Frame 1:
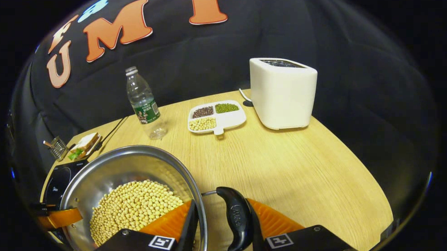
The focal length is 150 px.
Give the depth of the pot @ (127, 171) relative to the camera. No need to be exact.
About 8 in

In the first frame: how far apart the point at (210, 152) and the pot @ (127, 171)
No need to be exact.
About 7 in

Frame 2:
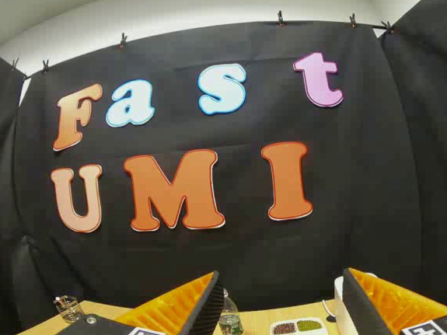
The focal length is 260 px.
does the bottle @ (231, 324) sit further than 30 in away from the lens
No

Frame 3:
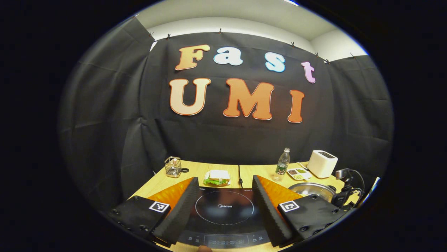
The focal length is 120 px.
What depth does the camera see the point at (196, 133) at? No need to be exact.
About 29 in

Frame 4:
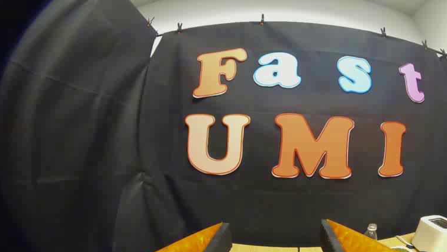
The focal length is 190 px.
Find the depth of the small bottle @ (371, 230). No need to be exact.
About 15 in

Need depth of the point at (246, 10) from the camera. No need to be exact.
About 43 in

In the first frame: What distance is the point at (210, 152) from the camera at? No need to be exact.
About 12 in

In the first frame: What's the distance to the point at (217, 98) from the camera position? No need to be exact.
About 22 in

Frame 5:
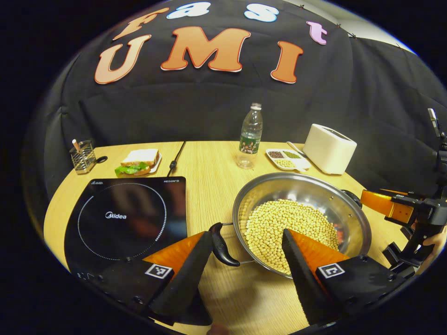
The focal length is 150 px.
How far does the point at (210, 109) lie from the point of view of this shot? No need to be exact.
About 23 in

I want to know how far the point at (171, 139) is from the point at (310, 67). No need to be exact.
About 31 in

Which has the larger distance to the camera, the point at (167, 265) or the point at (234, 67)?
The point at (234, 67)

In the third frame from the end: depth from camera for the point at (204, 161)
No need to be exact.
About 30 in

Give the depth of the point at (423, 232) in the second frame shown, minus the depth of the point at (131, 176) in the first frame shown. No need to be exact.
22 in

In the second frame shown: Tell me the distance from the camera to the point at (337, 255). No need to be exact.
About 33 in

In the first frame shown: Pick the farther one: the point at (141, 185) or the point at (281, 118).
The point at (281, 118)

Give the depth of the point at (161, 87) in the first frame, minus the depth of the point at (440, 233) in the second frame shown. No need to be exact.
-4 in

